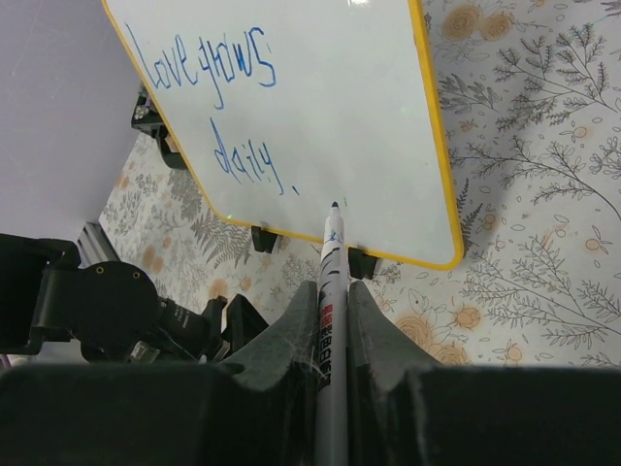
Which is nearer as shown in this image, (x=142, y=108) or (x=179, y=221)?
(x=179, y=221)

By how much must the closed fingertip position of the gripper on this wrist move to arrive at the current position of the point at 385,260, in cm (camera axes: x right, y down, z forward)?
(6.4, 0.7, 25.1)

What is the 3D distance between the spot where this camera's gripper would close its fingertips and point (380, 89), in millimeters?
173

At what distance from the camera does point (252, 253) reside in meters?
0.536

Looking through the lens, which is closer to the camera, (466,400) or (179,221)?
(466,400)

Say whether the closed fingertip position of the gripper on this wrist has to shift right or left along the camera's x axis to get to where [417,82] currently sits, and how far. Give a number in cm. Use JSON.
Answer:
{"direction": "right", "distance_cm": 5.7}

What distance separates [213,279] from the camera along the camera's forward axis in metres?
0.578

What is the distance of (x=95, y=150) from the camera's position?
2.898 feet

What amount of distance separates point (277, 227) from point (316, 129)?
0.530 ft

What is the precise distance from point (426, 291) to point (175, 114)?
326mm

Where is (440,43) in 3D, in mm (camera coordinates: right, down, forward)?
(132, -194, 421)

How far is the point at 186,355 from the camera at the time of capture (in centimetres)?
35.2

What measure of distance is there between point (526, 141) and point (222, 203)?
0.345 metres

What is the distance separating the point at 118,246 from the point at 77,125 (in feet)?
0.836

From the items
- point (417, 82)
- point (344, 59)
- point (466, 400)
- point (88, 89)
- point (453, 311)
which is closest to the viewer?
point (466, 400)

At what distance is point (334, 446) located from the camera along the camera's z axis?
84mm

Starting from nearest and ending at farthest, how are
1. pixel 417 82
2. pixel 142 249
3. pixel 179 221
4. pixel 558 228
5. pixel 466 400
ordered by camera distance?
1. pixel 466 400
2. pixel 417 82
3. pixel 558 228
4. pixel 179 221
5. pixel 142 249

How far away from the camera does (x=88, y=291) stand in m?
0.273

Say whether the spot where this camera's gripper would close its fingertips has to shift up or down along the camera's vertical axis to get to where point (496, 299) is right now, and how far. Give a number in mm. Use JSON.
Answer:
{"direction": "down", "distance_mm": 32}

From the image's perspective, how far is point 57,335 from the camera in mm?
278

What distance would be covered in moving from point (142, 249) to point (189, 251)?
15.1cm

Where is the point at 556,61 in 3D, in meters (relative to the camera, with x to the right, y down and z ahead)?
(0.204, -0.142, 0.335)

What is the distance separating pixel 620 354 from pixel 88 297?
345 millimetres

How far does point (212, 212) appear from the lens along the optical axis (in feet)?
1.839

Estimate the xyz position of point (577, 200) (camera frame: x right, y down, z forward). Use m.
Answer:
(0.199, -0.024, 0.298)

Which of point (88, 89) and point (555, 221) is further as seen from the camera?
point (88, 89)

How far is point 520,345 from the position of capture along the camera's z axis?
11.85 inches
